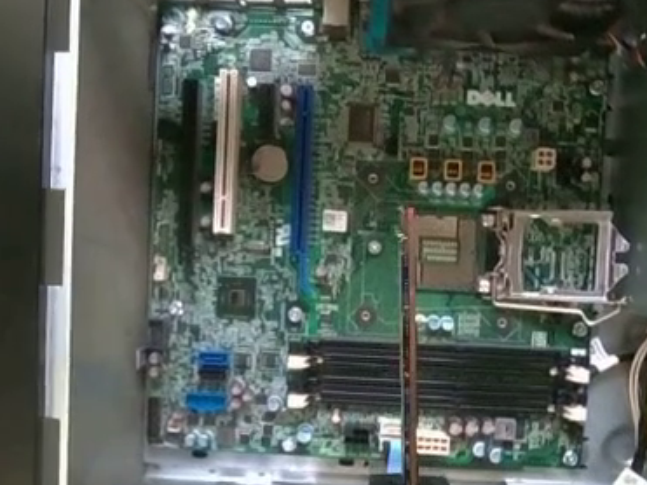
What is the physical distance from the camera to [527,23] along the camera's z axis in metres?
0.296

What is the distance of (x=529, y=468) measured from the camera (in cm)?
37.9

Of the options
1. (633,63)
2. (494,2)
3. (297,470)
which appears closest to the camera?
(494,2)

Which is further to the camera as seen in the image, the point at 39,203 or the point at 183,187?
the point at 183,187

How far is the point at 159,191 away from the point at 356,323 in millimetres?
131

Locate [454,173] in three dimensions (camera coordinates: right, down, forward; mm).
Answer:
(71, -37, 373)

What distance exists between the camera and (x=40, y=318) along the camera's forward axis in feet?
0.762

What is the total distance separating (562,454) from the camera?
1.217 ft

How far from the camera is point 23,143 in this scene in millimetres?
233

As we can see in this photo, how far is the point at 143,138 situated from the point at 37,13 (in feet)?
0.492

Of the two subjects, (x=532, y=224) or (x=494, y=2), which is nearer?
(x=494, y=2)

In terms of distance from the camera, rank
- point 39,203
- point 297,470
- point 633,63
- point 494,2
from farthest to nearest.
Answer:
point 297,470
point 633,63
point 494,2
point 39,203

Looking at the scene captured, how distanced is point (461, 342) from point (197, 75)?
20.5cm

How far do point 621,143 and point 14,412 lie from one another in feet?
1.059

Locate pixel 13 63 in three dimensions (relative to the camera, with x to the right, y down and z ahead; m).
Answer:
(-0.100, -0.057, 0.234)

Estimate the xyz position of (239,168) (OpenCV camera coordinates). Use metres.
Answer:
(-0.045, -0.040, 0.386)

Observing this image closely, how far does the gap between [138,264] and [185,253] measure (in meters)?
0.025

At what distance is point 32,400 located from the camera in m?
0.231

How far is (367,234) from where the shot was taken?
38.2cm

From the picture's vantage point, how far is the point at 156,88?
0.393 metres

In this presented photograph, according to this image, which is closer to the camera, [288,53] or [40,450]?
[40,450]

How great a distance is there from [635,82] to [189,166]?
24.1cm

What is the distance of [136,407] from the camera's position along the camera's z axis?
1.227 feet
